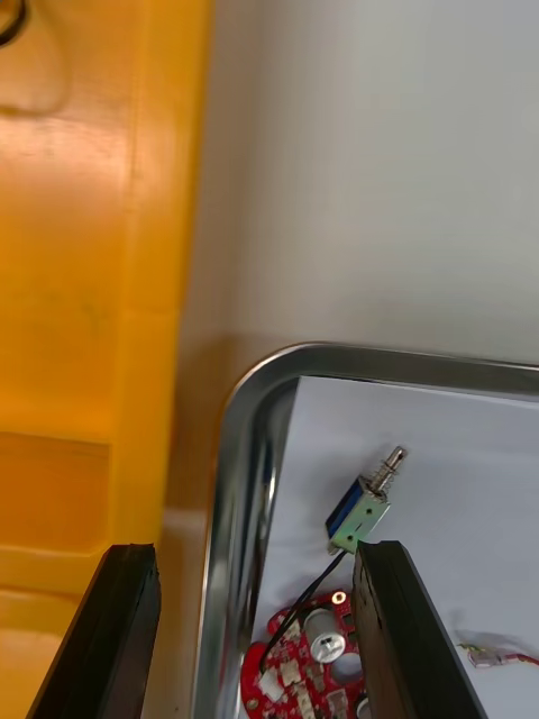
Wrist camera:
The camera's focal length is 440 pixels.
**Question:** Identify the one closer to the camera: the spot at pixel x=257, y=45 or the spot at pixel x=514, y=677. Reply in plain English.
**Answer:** Looking at the spot at pixel x=257, y=45 and the spot at pixel x=514, y=677, the camera sits closer to the spot at pixel x=257, y=45.

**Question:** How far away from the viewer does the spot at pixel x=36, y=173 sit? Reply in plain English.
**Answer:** The spot at pixel x=36, y=173 lies at roughly 17.3 centimetres from the camera.

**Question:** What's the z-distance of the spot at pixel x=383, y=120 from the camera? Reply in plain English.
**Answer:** Relative to the camera, the spot at pixel x=383, y=120 sits at a depth of 17.2 centimetres.

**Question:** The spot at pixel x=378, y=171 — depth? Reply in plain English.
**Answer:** The image puts the spot at pixel x=378, y=171 at a depth of 17.6 centimetres.

